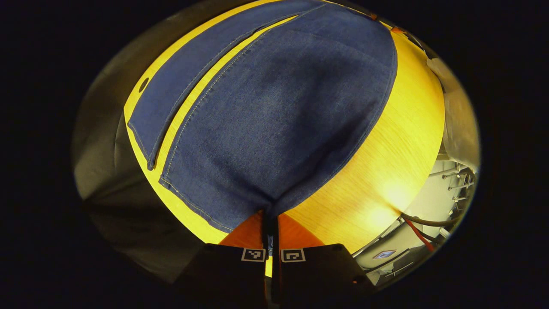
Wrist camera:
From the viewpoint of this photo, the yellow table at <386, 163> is 0.098 meters away.
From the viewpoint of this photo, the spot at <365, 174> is 0.103 meters away.
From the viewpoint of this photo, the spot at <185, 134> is 0.138 meters away.
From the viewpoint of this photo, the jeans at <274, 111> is 0.116 meters away.
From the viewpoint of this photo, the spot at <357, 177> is 0.105 meters away.
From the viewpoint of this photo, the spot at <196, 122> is 0.133 meters away.
